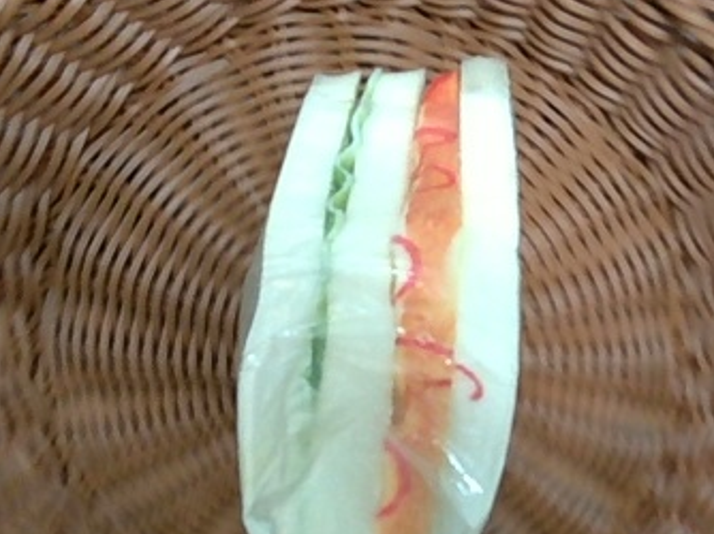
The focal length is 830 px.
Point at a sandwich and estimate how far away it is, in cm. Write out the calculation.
Location: (381, 391)
Endpoints: (238, 428), (511, 428)
Apparent span = 511 - 238 = 273 px
Real span ~ 4.5 cm
Depth = focal length * real span / apparent span = 830 * 4.5 / 273 = 13.7 cm
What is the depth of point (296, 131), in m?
0.16
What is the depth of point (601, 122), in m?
0.27
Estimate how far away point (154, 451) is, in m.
0.28
